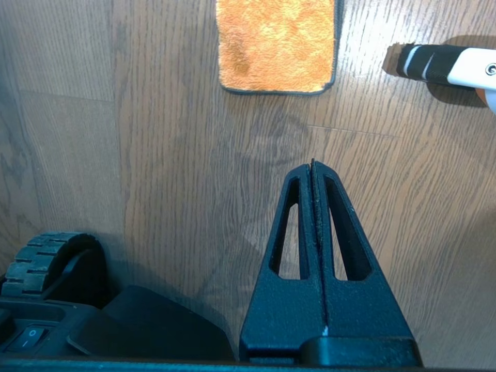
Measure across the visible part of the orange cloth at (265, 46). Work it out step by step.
True size ≈ 13.5 cm
Opposite edges: (219, 46), (334, 46)
Size in pixels = 334 - 219 = 115 px
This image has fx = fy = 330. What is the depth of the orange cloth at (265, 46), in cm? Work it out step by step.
Distance = focal length * true size / size in pixels = 330 * 13.5 / 115 = 38.7 cm
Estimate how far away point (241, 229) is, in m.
0.488
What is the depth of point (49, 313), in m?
0.337
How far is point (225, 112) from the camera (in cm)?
42.8
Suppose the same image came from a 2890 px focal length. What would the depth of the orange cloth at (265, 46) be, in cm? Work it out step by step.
Distance = focal length * true size / size in pixels = 2890 * 13.5 / 115 = 339.3 cm
